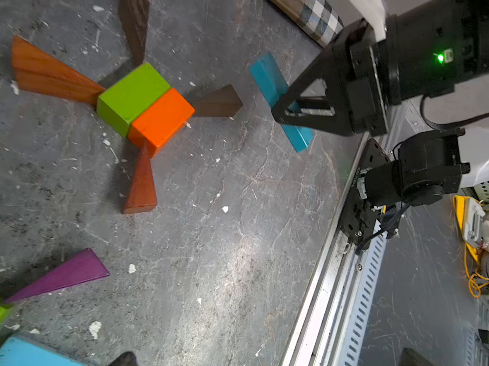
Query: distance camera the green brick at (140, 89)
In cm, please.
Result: 23.9 cm
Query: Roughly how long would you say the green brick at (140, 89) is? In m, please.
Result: 0.064 m
